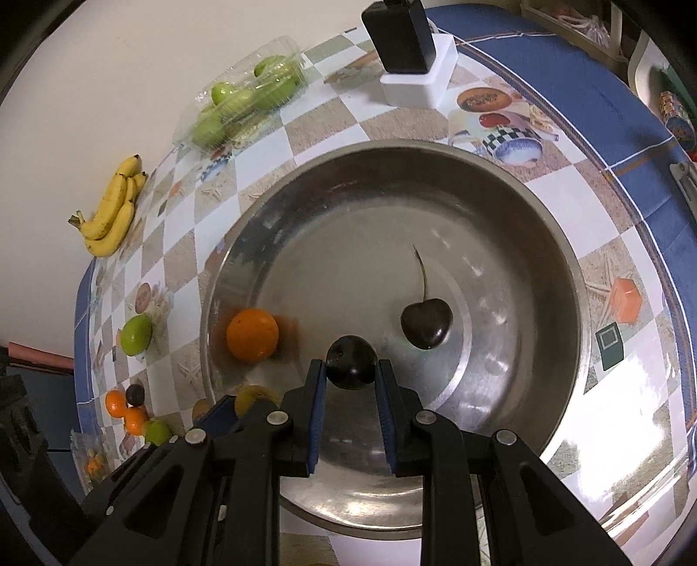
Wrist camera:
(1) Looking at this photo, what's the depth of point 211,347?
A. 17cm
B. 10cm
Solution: A
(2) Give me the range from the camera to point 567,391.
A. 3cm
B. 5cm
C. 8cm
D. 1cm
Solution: C
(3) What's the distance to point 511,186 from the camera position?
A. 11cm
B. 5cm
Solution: A
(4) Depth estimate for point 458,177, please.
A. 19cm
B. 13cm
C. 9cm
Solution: B
